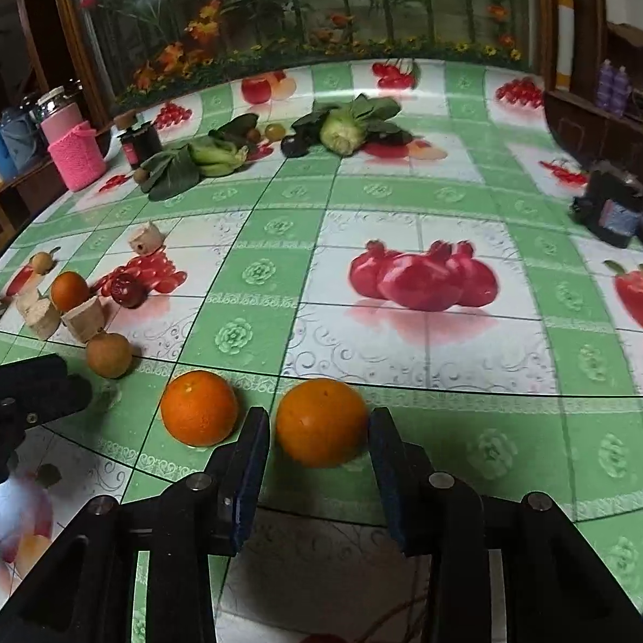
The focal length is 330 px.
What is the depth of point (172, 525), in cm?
6.0
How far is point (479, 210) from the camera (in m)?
0.219
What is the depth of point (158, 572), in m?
0.047
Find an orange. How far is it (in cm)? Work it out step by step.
Pixel: (320, 426)
Edges: (321, 378), (321, 467)
Apparent size = 467 − 378 = 89 px
Real size ≈ 3.2 cm
Distance from the camera = focal length × real size / apparent size = 330 × 3.2 / 89 = 11.9 cm
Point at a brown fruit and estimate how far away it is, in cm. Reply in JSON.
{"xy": [107, 353], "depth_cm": 15.1}
